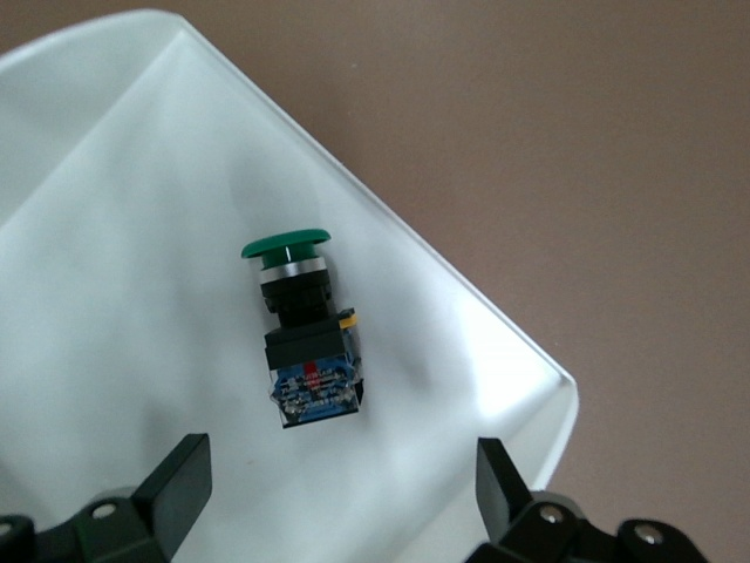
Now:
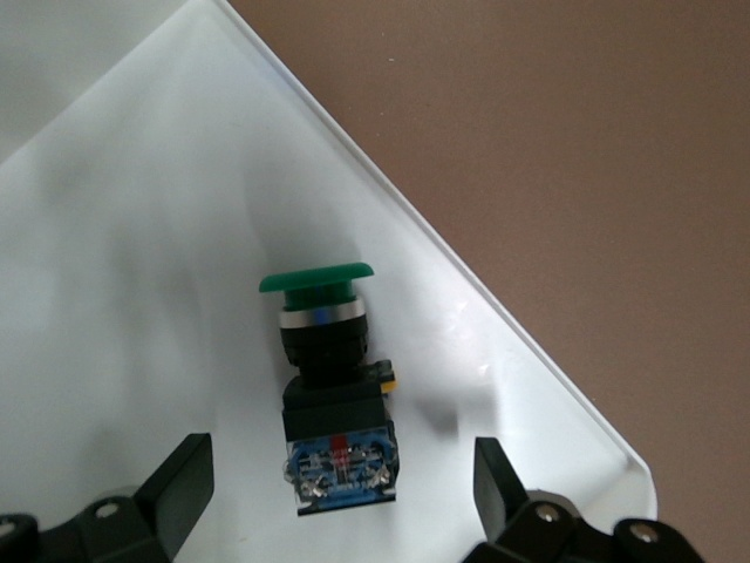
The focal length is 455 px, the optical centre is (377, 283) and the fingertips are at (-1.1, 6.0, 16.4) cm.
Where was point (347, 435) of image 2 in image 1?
[316, 362]
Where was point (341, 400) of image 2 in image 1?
[309, 335]
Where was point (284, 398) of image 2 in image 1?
[265, 337]
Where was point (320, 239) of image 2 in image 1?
[292, 216]
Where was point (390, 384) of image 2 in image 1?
[348, 320]
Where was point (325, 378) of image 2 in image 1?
[296, 319]
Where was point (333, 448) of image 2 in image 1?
[306, 373]
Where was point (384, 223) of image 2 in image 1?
[342, 200]
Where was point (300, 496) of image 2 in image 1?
[284, 413]
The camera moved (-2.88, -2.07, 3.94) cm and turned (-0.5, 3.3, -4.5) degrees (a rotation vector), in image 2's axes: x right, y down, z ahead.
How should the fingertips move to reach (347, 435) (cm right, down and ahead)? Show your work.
Same point in image 1: (316, 362)
Lens distortion: small
Without the rotation = (316, 362) rotated by (0.5, -3.3, 4.5) degrees = (283, 353)
Disparity in y = 353 - 435 = -82 px
Pixels from centre = 353 - 283 = 70 px
Depth = (focal length × move down - pixels from centre × move ahead) / disparity = (455 × (-2.07) - 70 × 3.94) / (-82) = (-941.85 - 275.8) / (-82) = -1217.65 / (-82) = 14.8 cm
Right of the camera = (x - centre x) × depth / focal length = (347 - 377) × 14.8 / 455 = -1.0 cm
Down from the camera = (y - centre y) × depth / focal length = (435 - 283) × 14.8 / 455 = 4.9 cm
Offset = (right, down, depth) - fingertips = (-1.0, 4.9, 14.8) - (-1.1, 6.0, 16.4) = (0.1, -1.1, -1.6) cm
Between the fingers? maybe
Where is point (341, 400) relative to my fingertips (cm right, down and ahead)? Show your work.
Same point in image 1: (309, 335)
Lens distortion: small
Without the rotation = (309, 335) rotated by (0.5, -3.3, 4.5) degrees = (278, 325)
Disparity in y = 325 - 400 = -75 px
Pixels from centre = 325 - 283 = 42 px
Depth = (focal length × move down - pixels from centre × move ahead) / disparity = (455 × (-2.07) - 42 × 3.94) / (-75) = (-941.85 - 165.48) / (-75) = -1107.33 / (-75) = 14.8 cm
Right of the camera = (x - centre x) × depth / focal length = (341 - 377) × 14.8 / 455 = -1.2 cm
Down from the camera = (y - centre y) × depth / focal length = (400 - 283) × 14.8 / 455 = 3.8 cm
Offset = (right, down, depth) - fingertips = (-1.2, 3.8, 14.8) - (-1.1, 6.0, 16.4) = (-0.1, -2.2, -1.6) cm
Between the fingers? no
